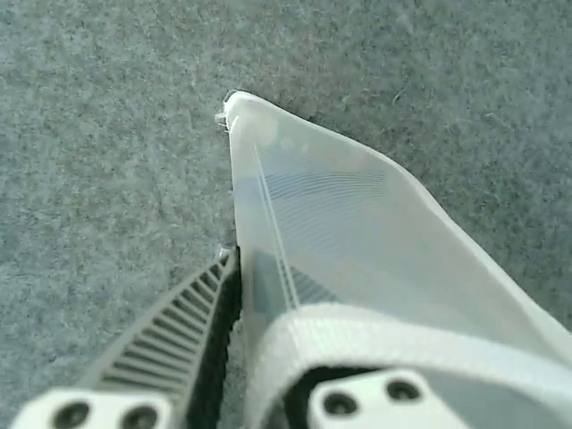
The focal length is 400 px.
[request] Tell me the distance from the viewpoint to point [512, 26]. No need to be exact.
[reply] 11 inches.
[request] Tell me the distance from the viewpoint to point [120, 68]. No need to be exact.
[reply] 10 inches.
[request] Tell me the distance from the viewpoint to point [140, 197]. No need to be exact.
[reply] 10 inches.
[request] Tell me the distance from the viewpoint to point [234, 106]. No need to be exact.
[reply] 10 inches.
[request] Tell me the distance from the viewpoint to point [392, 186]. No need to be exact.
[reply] 11 inches.
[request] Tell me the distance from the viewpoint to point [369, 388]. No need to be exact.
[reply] 3 inches.
